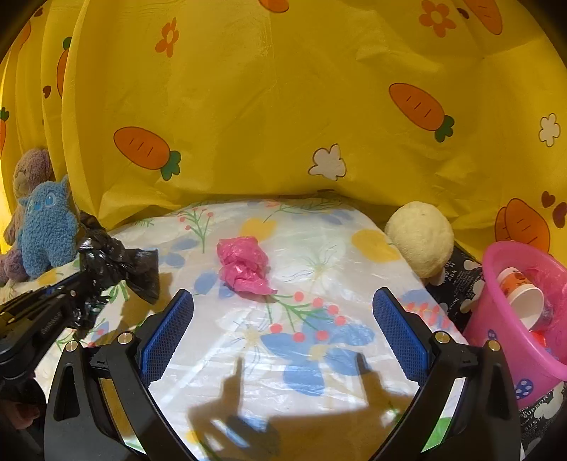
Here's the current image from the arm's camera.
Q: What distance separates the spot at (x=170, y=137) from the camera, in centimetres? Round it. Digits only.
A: 35
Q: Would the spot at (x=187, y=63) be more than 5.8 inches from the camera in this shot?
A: yes
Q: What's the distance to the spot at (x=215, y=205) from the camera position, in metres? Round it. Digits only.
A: 0.39
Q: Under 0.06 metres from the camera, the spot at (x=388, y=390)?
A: no
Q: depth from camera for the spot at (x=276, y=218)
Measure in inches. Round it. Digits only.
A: 14
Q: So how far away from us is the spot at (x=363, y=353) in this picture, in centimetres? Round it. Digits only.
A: 17
